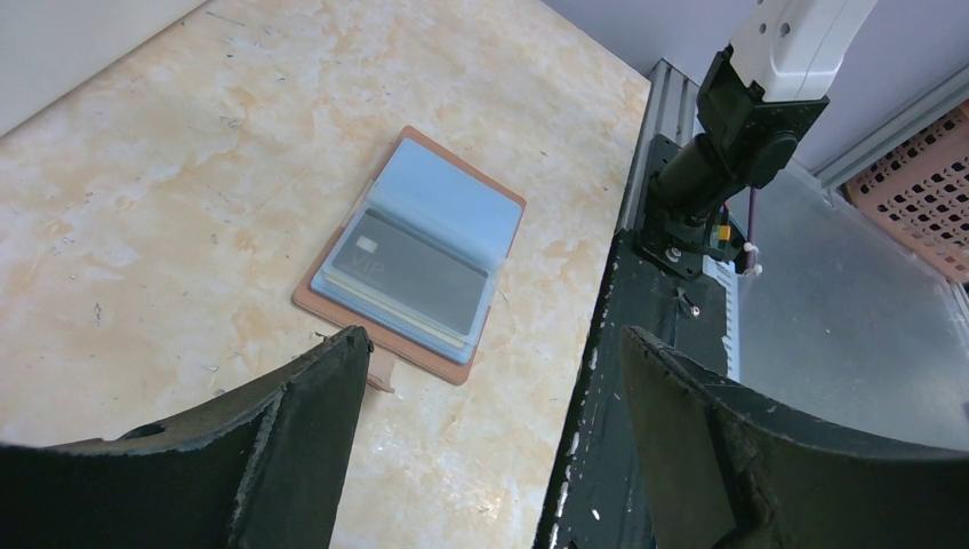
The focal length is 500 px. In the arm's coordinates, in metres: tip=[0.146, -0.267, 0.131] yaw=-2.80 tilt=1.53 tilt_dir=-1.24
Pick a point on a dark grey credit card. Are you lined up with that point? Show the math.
Dark grey credit card: at (417, 276)
Spot straight below the gripper: (391, 456)
Gap right in the image ≈ -0.001 m
Gap up in the image ≈ 0.100 m
Image right, in the arm's axes = (cos(yaw), sin(yaw)) = (cos(-2.80), sin(-2.80)) = (-0.942, -0.335)
Image up, in the arm's axes = (-sin(yaw), cos(yaw)) = (0.335, -0.942)
Move = gap right × image right + gap up × image up = -0.001 × (-0.942, -0.335) + 0.100 × (0.335, -0.942) = (0.034, -0.094) m
New position = tip + move = (0.146, -0.267) + (0.034, -0.094) = (0.180, -0.361) m
Length of the move = √(0.034² + (-0.094)²) = 0.100 m
Lined up (within 0.02 m)? 0.100 ≥ 0.02, so no
